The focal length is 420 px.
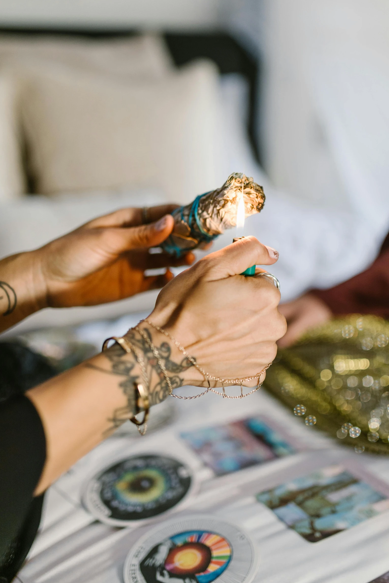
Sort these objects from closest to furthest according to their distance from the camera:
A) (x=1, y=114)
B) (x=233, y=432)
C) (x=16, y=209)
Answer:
1. (x=233, y=432)
2. (x=16, y=209)
3. (x=1, y=114)

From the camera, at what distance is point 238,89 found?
83.4 inches

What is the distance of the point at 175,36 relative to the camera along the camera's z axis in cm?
196

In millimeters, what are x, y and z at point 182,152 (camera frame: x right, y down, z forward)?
(-37, -436, 1306)

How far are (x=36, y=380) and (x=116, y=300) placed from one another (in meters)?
0.21

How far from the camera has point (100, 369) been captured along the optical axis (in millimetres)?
432

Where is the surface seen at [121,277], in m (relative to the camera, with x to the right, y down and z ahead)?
(-0.13, -0.03, 0.77)

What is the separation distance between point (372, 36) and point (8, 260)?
1.56 metres

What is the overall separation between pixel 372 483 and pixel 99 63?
1.68 meters

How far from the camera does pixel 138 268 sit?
0.76m

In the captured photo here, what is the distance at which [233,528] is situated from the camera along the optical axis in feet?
1.72

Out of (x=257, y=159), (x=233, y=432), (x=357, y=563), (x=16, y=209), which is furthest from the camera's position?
(x=257, y=159)

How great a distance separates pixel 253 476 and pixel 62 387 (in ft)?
1.11

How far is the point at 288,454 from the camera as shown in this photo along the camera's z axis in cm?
65

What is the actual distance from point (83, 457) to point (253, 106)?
204 centimetres

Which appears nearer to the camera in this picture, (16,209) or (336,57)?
(16,209)

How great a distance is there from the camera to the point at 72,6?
5.89 ft

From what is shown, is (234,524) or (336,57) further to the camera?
(336,57)

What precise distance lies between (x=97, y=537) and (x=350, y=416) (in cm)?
43

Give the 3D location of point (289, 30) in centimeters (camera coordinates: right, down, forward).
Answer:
(45, -123, 194)

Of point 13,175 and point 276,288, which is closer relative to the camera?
point 276,288

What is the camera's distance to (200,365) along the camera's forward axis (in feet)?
1.55

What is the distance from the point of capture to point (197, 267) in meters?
0.47
